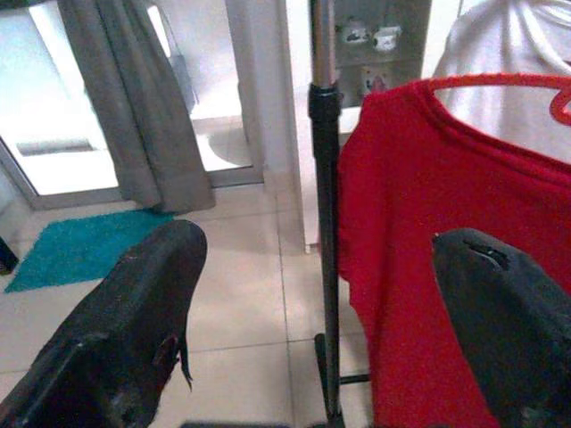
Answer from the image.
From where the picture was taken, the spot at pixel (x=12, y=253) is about 1160 mm away.
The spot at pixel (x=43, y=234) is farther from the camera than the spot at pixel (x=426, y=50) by 486 mm.
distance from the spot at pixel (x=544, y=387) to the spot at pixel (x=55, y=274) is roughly 1323 mm
